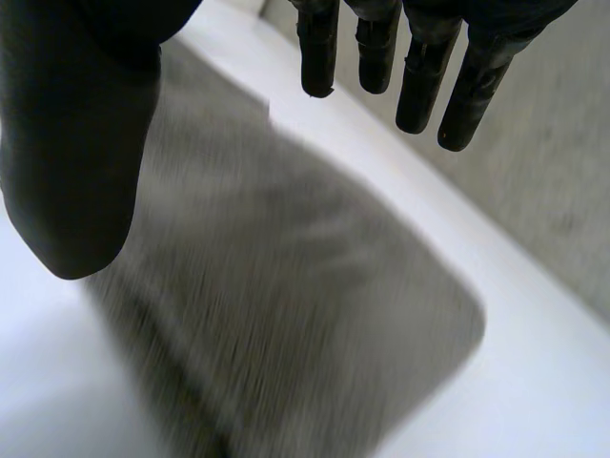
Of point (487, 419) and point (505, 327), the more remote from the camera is point (505, 327).
